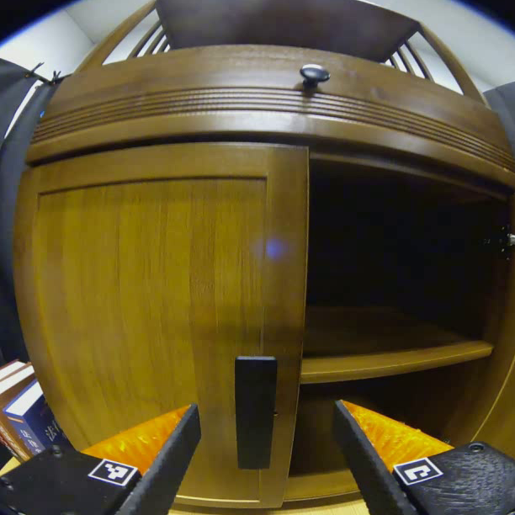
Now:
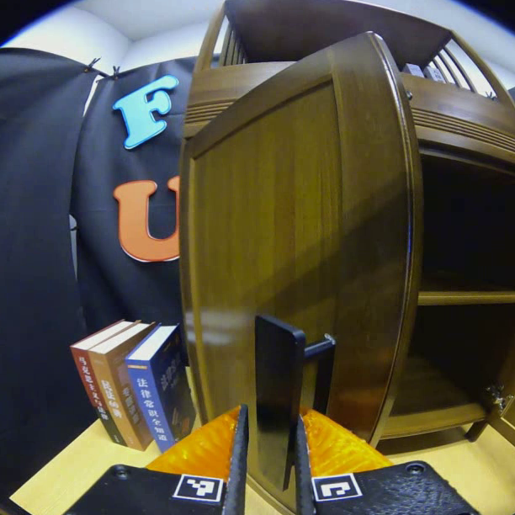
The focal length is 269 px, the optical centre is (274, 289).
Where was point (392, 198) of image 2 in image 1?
moved
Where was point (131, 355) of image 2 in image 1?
[9, 407]
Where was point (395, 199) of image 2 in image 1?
moved
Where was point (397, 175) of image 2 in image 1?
moved
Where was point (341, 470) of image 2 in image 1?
on the gripper
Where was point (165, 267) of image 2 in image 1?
hidden
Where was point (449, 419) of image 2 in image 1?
hidden
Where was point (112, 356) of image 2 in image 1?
out of view
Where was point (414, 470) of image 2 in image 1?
on the gripper
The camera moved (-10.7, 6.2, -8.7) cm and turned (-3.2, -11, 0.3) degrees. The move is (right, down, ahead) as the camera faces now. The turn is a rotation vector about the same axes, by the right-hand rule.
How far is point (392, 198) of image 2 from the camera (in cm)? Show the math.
Match in image 1: it moved, so can't triangulate
Depth by eye ≈ 10.0 cm
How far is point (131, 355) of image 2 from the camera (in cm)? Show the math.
Match in image 1: (9, 407)
Lens distortion: too large to triangulate
Depth by eye ≈ 35.6 cm
